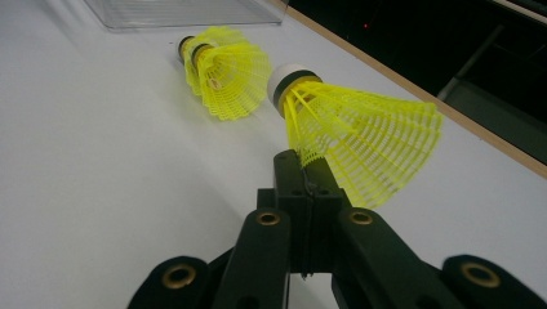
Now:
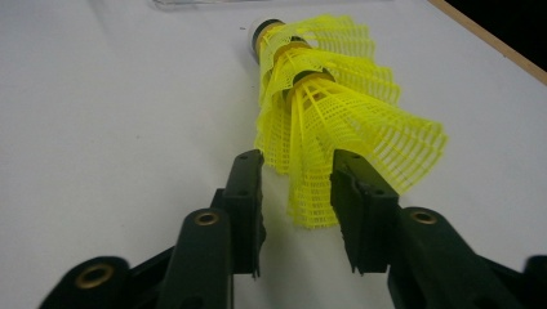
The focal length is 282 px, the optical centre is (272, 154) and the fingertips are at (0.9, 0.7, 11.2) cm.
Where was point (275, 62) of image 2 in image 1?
[193, 61]
